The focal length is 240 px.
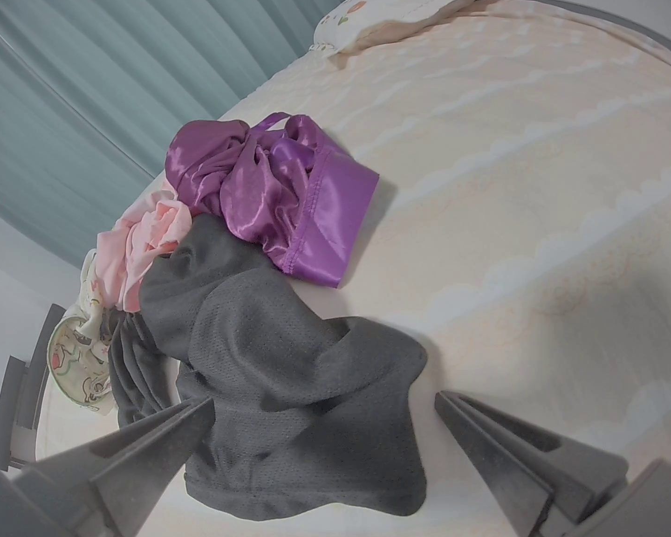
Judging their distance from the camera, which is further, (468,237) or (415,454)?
(468,237)

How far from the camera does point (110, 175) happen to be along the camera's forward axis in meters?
1.236

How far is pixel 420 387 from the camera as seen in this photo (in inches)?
3.58

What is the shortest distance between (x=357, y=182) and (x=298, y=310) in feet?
0.264

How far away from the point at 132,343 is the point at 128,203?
199.4cm

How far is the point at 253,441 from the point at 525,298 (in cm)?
13.9

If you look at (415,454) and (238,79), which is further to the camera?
(238,79)

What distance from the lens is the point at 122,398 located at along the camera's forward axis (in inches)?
5.91

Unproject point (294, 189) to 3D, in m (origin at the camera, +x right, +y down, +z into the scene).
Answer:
(-0.029, -0.056, 0.165)

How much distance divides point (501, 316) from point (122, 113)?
186.9 centimetres

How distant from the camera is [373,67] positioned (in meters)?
0.308

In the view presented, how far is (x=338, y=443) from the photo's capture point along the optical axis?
0.076 m

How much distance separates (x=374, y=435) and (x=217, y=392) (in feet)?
0.276

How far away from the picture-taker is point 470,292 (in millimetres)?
101

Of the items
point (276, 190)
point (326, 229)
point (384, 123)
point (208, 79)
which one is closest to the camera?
point (326, 229)

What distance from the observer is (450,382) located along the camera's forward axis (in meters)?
0.086

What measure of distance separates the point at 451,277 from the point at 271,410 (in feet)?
0.343

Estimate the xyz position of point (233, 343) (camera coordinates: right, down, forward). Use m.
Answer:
(-0.048, 0.035, 0.104)

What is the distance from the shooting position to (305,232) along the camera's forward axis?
13.7 centimetres

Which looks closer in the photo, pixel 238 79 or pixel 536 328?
pixel 536 328

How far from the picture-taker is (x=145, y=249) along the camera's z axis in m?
0.172

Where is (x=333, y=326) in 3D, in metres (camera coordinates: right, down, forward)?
(-0.001, 0.028, 0.115)

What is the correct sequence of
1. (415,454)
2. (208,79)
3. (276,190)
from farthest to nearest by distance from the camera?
(208,79), (276,190), (415,454)
